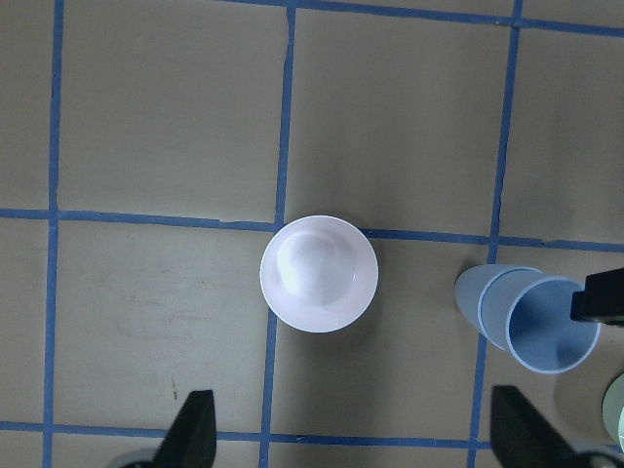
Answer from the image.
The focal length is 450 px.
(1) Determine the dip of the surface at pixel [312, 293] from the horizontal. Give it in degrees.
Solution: 1
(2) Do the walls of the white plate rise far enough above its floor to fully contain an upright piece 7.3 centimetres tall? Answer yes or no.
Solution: No.
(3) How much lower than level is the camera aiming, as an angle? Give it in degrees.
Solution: 85
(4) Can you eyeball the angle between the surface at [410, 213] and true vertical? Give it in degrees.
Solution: 90
